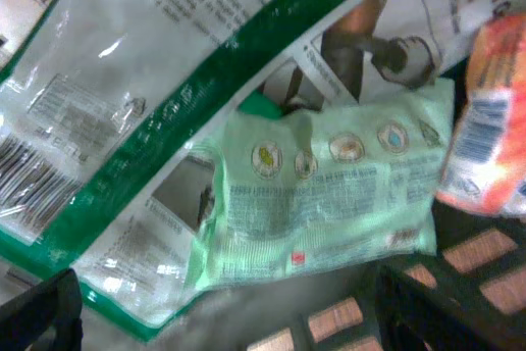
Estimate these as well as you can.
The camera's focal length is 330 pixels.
<question>Which side of the fingers is the barcode at 20,184 on, and how far over? Use a full sentence.</question>
<answer>Compared with the fingertips, the barcode at 20,184 sits off to the side by 89 millimetres left.</answer>
<question>How far is the barcode at 20,184 beyond where the jaws currently end, along the gripper axis? Use a full sentence.</question>
<answer>Counting only the direction the gripper points, the barcode at 20,184 is ahead of the jaw tips by 53 millimetres.</answer>
<question>Looking at this frame, how far are the fingertips from the pale green pouch at 326,176? Reply in plain English.</question>
<answer>Distance from the fingertips to the pale green pouch at 326,176: 54 millimetres.</answer>
<question>Vertical offset of the barcode at 20,184 w.r.t. gripper axis, end-effector frame. Use a full sentence.</question>
<answer>In the gripper's own frame, the barcode at 20,184's up/down displacement from the approach line is 4 millimetres up.</answer>
